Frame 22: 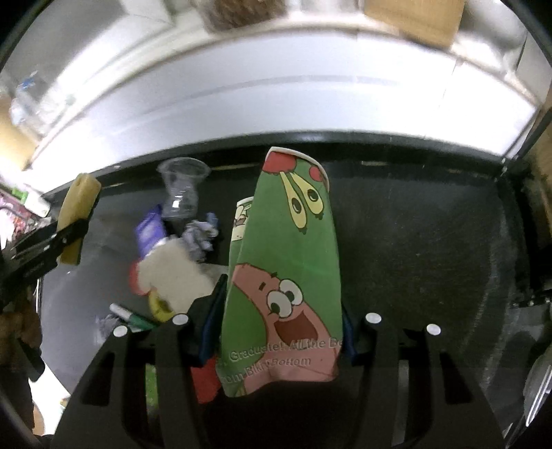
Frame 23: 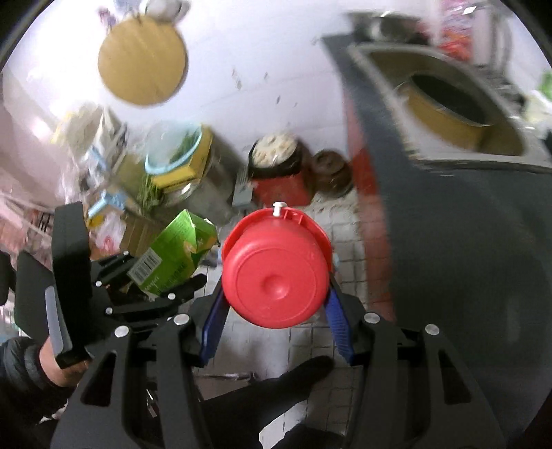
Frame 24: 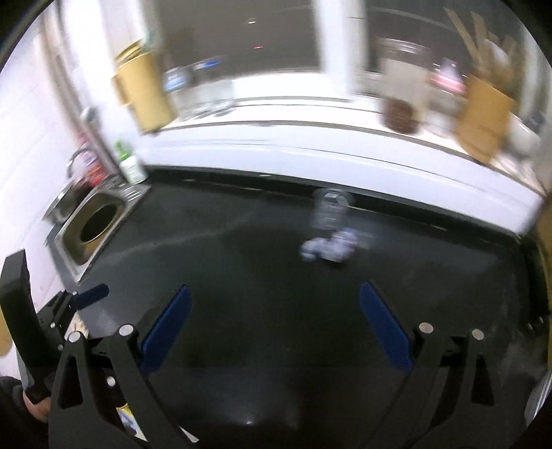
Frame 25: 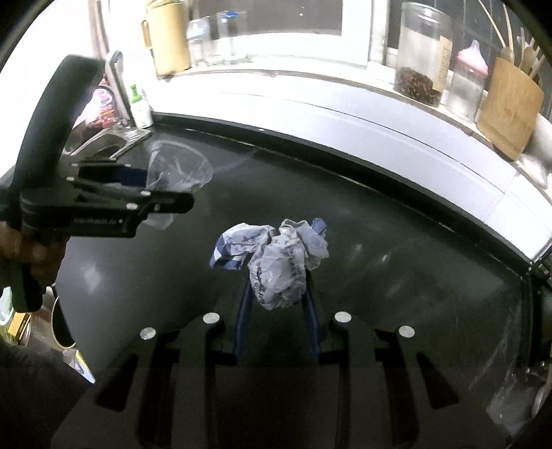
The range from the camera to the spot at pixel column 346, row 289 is 9.2 inches.
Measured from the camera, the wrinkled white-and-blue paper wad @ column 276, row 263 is 4.3 inches away.
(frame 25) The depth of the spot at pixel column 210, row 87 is 15.6 inches.
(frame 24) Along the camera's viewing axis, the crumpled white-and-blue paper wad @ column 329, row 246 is 13.2 inches out.
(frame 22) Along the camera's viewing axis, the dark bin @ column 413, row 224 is 8.4 inches out.
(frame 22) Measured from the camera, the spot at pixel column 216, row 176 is 10.9 inches away.
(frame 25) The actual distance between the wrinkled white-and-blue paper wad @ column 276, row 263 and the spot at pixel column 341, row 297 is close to 6.1 inches.
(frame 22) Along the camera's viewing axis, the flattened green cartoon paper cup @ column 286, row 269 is 3.6 inches out.
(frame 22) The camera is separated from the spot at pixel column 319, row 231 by 4.0 inches.
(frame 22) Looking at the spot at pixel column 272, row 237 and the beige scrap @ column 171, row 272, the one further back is the beige scrap @ column 171, row 272.
